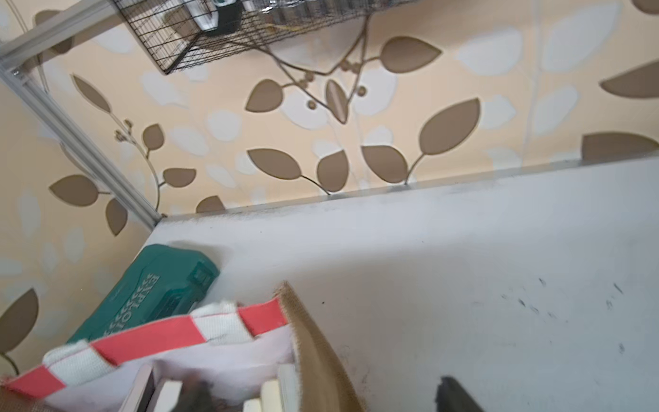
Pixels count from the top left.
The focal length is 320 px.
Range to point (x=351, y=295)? 0.484 m
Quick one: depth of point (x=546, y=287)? 0.396 m
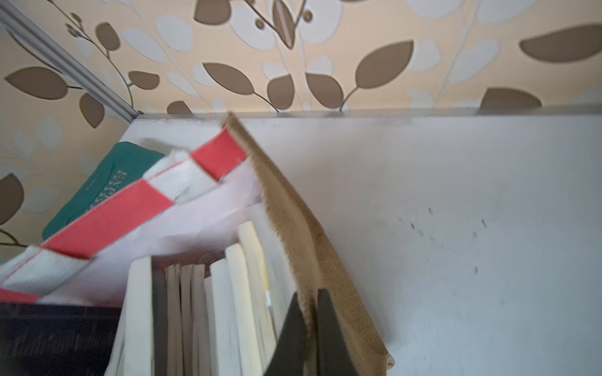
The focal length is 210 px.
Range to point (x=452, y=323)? 0.272 m
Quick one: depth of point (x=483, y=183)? 0.339 m
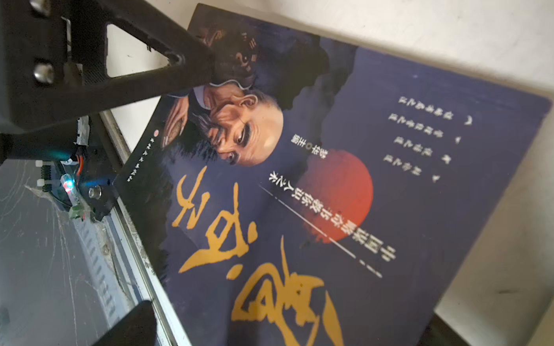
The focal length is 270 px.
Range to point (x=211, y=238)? 0.143 m
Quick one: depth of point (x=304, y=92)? 0.130 m
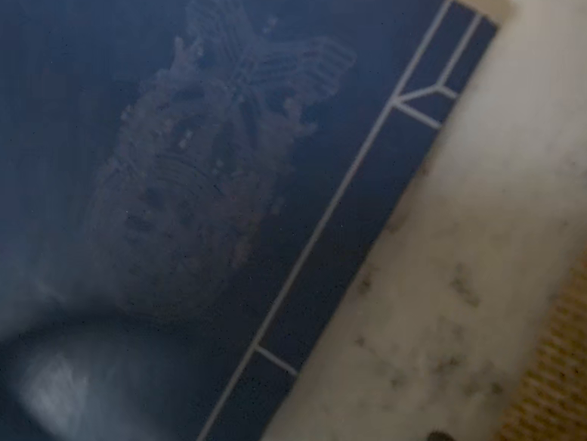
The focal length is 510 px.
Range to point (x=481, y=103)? 0.110 m
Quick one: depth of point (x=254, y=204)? 0.100 m
